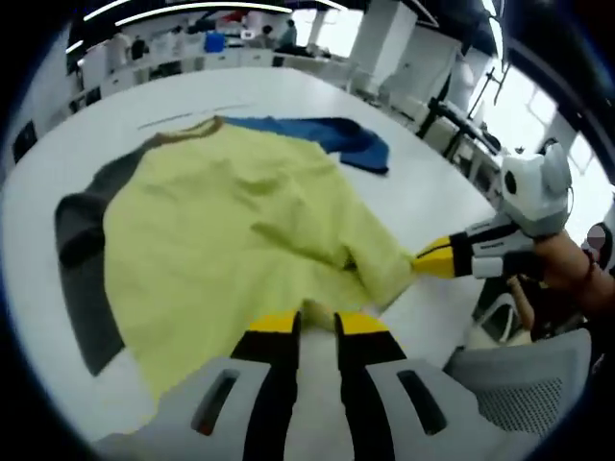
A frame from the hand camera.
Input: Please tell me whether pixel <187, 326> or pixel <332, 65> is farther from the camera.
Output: Pixel <332, 65>.
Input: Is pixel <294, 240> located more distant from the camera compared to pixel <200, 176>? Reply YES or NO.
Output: NO.
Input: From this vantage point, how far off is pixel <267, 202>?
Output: Around 0.214 m.
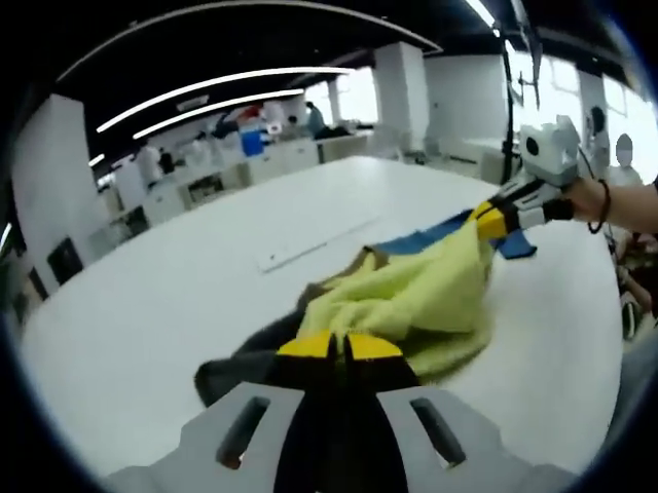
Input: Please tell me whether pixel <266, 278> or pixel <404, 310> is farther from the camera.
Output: Pixel <266, 278>.
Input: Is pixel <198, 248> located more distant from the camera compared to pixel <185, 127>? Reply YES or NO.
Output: NO.
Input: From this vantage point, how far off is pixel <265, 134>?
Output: Around 4.824 m.
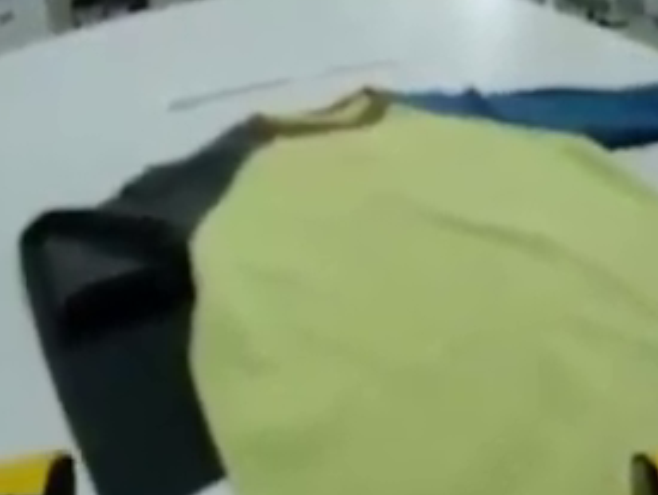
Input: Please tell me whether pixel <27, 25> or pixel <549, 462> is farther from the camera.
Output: Pixel <27, 25>.
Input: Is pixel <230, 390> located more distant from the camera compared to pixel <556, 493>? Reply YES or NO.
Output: YES.
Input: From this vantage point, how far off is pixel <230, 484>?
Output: Around 0.195 m.
